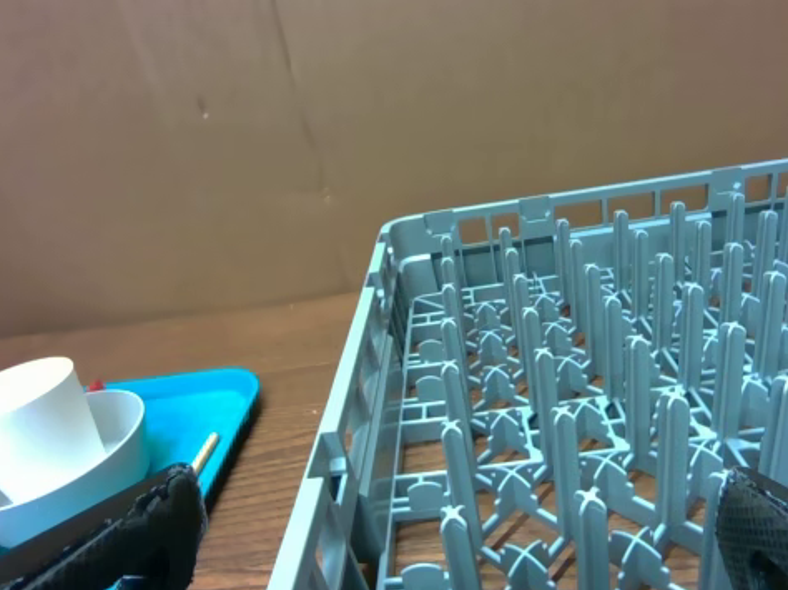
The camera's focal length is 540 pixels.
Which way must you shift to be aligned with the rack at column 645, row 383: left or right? right
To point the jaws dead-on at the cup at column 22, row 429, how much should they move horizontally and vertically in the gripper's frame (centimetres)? 27.1 left, 14.1 down
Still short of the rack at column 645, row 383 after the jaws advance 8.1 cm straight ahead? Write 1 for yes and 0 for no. 1
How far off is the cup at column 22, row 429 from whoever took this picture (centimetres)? 33.1
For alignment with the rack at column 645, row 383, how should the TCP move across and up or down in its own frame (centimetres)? 10.8 right, 10.4 down
